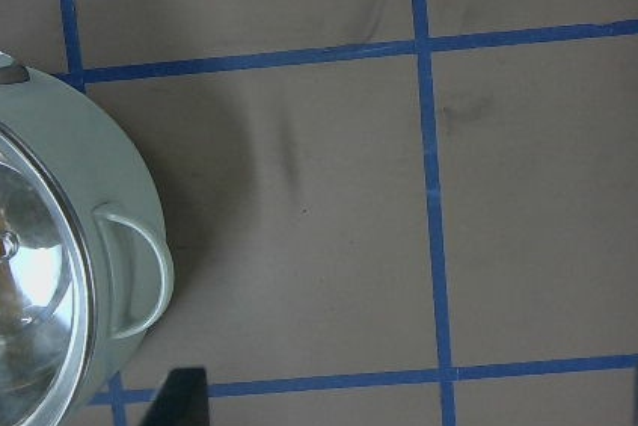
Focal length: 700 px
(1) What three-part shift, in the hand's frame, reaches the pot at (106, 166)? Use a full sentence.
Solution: For the tool tip to get to the pot at (106, 166), move it 15.8 cm to the left, 1.0 cm up and 23.6 cm forward.
